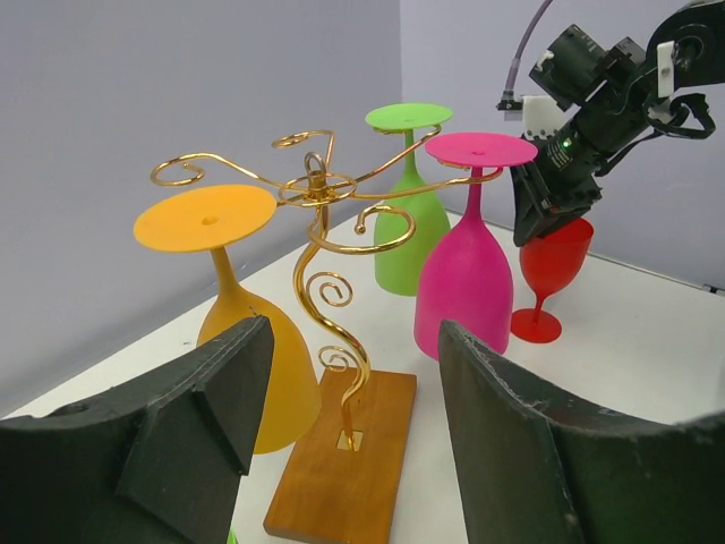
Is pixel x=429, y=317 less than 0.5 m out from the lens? Yes
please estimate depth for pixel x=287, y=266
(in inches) 32.0 in.
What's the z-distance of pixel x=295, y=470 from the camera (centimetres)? It's about 46.8 cm away.
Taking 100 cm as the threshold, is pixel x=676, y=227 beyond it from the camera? No
